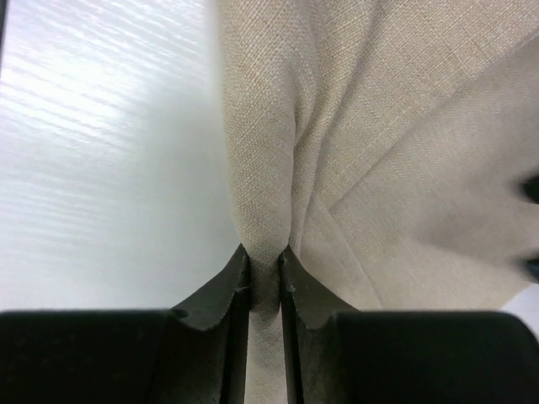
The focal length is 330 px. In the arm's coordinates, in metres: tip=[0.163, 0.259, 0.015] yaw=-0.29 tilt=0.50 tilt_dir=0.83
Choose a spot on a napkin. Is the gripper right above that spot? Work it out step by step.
Napkin: at (396, 126)
Where the gripper would land: (264, 250)
Offset right in the picture ≈ 0.059 m
Offset up in the picture ≈ 0.053 m
Picture right, in the arm's axes = (cos(yaw), sin(yaw)) = (cos(-0.29), sin(-0.29)) = (0.958, -0.286)
Picture up, in the arm's axes = (-sin(yaw), cos(yaw)) = (0.286, 0.958)
Move = offset right × picture right + offset up × picture up = 0.059 × (0.958, -0.286) + 0.053 × (0.286, 0.958) = (0.072, 0.034) m
New position = tip + move = (0.163, 0.259) + (0.072, 0.034) = (0.235, 0.293) m
Distance to move = √(0.072² + 0.034²) = 0.080 m
Lined up (within 0.02 m)? 0.080 ≥ 0.02, so no
